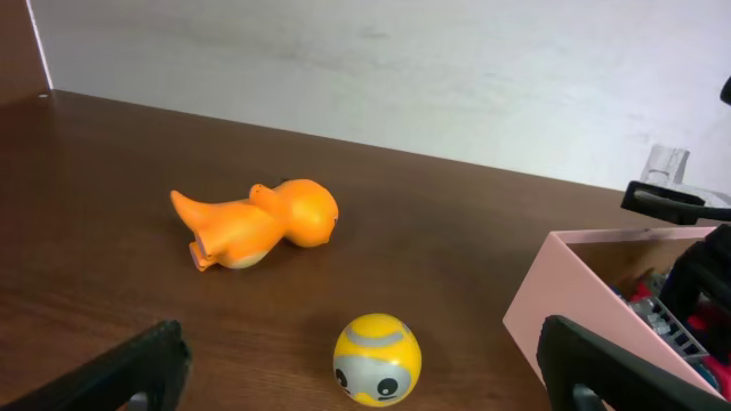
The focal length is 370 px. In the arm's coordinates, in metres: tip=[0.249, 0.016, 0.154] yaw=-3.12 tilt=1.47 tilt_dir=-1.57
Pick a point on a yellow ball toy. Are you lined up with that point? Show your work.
Yellow ball toy: pixel (377, 360)
Spot straight below the gripper: below the image
Offset right in the image ≈ 0.027 m
Offset up in the image ≈ 0.077 m
Image right, in the arm's axes = (cos(yaw), sin(yaw)) = (cos(-3.12), sin(-3.12)) = (-1.000, -0.022)
Image up, in the arm's axes = (-sin(yaw), cos(yaw)) = (0.022, -1.000)
Move = offset right × image right + offset up × image up = 0.027 × (-1.000, -0.022) + 0.077 × (0.022, -1.000) = (-0.025, -0.078) m
Goal = tip + move = (0.249, 0.016) + (-0.025, -0.078) = (0.224, -0.062) m
Length of the move = √((-0.025)² + (-0.078)²) = 0.082 m
Lined up (within 0.02 m)? 0.082 ≥ 0.02, so no
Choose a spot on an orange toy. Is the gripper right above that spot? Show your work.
Orange toy: pixel (240, 227)
Spot straight below the gripper: below the image
Offset right in the image ≈ -0.087 m
Offset up in the image ≈ 0.187 m
Image right, in the arm's axes = (cos(yaw), sin(yaw)) = (cos(-3.12), sin(-3.12)) = (-1.000, -0.022)
Image up, in the arm's axes = (-sin(yaw), cos(yaw)) = (0.022, -1.000)
Move = offset right × image right + offset up × image up = -0.087 × (-1.000, -0.022) + 0.187 × (0.022, -1.000) = (0.091, -0.185) m
Goal = tip + move = (0.249, 0.016) + (0.091, -0.185) = (0.340, -0.169) m
Length of the move = √(0.091² + (-0.185)²) = 0.206 m
Lined up (within 0.02 m)? 0.206 ≥ 0.02, so no
